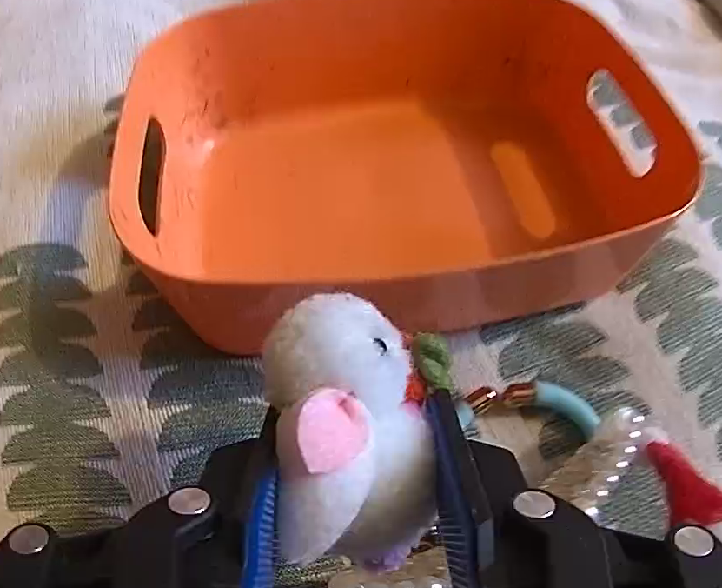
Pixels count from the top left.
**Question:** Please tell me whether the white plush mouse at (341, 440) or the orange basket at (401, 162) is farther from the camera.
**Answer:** The orange basket.

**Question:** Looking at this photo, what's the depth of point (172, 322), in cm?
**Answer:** 19.7 cm.

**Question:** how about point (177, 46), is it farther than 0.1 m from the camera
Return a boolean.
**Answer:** True

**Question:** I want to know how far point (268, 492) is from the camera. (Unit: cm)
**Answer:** 8.6 cm.

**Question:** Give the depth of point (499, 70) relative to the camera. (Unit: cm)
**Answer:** 25.0 cm.

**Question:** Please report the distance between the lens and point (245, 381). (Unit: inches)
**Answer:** 7.5 in.

